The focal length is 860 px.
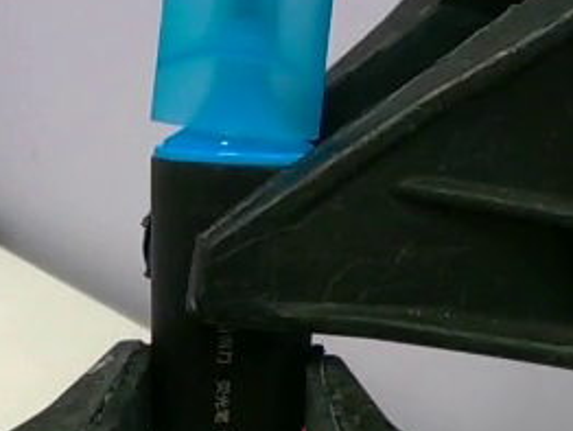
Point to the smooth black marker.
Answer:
(215, 421)

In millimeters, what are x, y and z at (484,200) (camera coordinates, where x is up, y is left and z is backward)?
(2, -31, -134)

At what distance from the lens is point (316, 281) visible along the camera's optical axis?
0.433ft

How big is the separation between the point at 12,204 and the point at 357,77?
2.765 ft

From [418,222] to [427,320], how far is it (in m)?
0.016

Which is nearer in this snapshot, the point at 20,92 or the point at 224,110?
the point at 224,110

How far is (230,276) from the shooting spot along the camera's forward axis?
5.05 inches

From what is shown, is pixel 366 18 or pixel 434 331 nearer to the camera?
pixel 434 331

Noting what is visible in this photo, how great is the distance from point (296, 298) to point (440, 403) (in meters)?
0.675

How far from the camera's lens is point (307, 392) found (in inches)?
5.50

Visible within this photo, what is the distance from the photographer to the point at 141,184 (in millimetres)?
840

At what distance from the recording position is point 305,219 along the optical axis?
0.428ft

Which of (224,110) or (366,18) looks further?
(366,18)

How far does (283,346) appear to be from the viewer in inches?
5.47

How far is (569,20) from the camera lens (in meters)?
0.130

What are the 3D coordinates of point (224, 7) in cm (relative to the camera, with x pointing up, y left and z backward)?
(3.0, 0.9, -12.9)

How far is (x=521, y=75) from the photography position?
0.442 feet

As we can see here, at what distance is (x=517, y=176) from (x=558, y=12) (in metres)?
0.025
